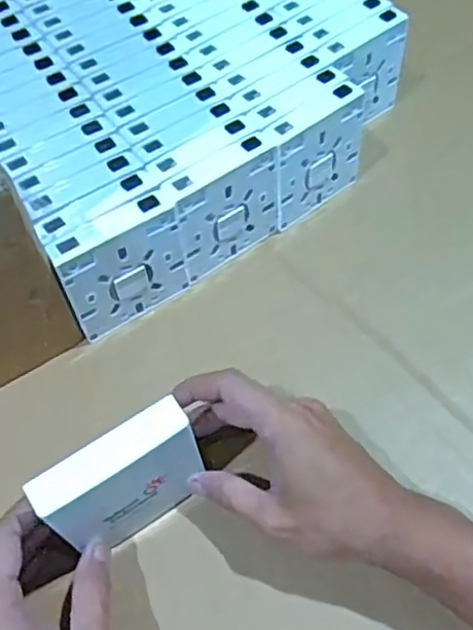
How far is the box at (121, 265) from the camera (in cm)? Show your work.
Edges: (66, 296), (180, 235)
Real size ≈ 8.9 cm
Size in pixels = sqrt((180 - 66)^2 + (296 - 235)^2) = 129 px
Focal length ≈ 630 px
Depth = focal length * real size / size in pixels = 630 * 8.9 / 129 = 43.5 cm
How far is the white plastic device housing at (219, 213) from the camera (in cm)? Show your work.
Edges: (275, 147), (190, 284)
Real size ≈ 11.8 cm
Size in pixels = sqrt((275 - 190)^2 + (284 - 147)^2) = 161 px
Depth = focal length * real size / size in pixels = 630 * 11.8 / 161 = 46.2 cm
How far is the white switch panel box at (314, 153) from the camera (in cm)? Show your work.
Edges: (341, 74), (280, 231)
Real size ≈ 13.0 cm
Size in pixels = sqrt((341 - 280)^2 + (231 - 74)^2) = 168 px
Depth = focal length * real size / size in pixels = 630 * 13.0 / 168 = 48.8 cm
